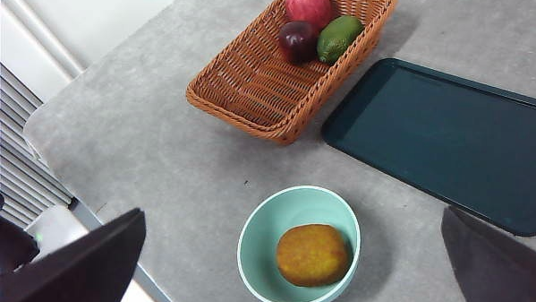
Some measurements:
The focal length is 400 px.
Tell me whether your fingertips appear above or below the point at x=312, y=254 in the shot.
above
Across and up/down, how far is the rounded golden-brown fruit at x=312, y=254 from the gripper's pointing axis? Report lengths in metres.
0.018 m right, then 0.184 m down
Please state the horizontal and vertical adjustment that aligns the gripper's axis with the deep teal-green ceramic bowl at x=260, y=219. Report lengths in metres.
0.035 m left, then 0.177 m down
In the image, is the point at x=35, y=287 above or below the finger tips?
below
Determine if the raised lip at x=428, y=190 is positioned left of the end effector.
no
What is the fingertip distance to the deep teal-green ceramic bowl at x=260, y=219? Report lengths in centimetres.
31.4 cm
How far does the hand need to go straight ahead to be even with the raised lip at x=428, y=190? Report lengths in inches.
10.7 in
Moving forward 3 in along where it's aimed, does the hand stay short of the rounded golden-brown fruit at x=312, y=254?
yes
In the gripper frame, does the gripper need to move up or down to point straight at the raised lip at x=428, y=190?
down
